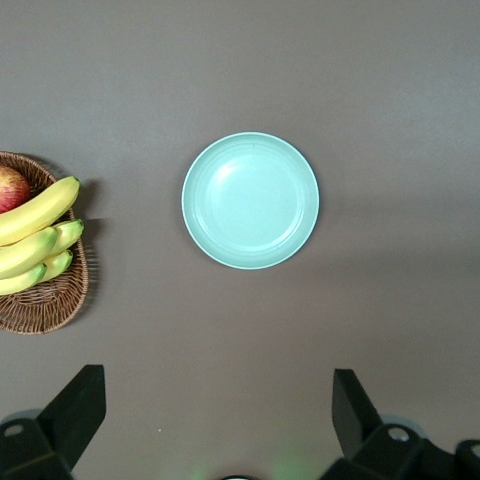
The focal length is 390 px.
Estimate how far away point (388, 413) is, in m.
0.65
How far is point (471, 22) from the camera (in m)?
0.53
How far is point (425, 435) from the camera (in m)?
0.66
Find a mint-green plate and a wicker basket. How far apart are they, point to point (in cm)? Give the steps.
Mint-green plate: at (250, 200), depth: about 57.9 cm
Wicker basket: at (31, 310), depth: about 61.2 cm
Gap across the image: about 38.7 cm
Depth gap = 61.2 - 57.9 = 3.3 cm
Straight-line distance = sqrt(gap across the image^2 + depth gap^2) = sqrt(38.7^2 + 3.3^2) = 38.8 cm
